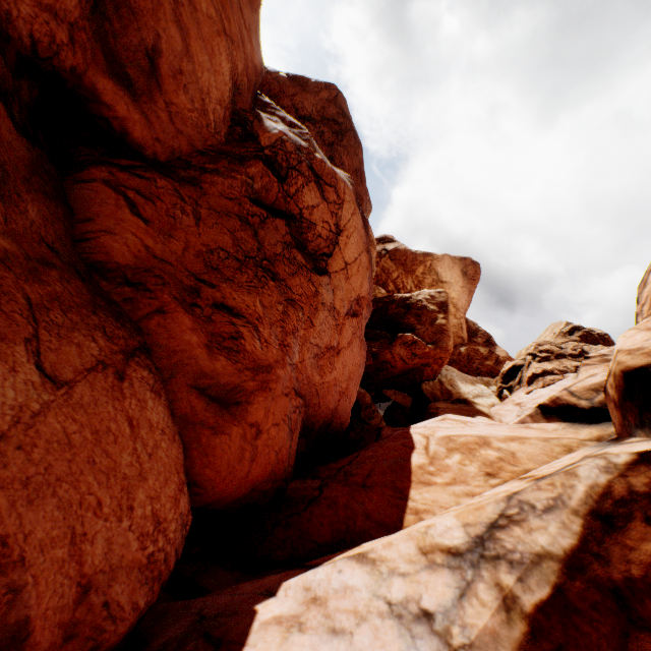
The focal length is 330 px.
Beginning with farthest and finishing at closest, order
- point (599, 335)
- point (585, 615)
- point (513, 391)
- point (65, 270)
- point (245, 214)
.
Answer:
point (599, 335), point (513, 391), point (245, 214), point (65, 270), point (585, 615)

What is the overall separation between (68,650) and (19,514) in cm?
178

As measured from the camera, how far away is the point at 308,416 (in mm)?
13352

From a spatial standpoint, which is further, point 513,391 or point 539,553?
point 513,391

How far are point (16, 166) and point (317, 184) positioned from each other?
11.0 metres

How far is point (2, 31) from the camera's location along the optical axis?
274 inches

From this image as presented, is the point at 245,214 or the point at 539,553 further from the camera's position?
the point at 245,214

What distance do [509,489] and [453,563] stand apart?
2156 millimetres

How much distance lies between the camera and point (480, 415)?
1115 inches

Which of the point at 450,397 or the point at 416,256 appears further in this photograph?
the point at 416,256

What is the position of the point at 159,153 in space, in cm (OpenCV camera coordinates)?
(-526, -545, 1030)

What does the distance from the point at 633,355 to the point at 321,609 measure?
7.76m

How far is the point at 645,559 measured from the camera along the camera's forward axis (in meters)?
4.32

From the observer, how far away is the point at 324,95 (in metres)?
35.2

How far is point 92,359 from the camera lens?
545cm

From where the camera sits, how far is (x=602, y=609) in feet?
13.5

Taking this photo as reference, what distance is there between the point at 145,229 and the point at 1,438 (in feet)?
19.1

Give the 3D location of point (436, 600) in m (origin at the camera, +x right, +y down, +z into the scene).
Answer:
(1.58, 3.91, 4.62)

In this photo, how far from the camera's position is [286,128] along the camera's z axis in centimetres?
1588

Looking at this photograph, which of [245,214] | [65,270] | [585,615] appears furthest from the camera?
[245,214]

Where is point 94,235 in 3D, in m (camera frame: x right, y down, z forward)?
(-5.21, -2.03, 7.33)

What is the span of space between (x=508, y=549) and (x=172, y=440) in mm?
5984

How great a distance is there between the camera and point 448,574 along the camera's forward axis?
191 inches
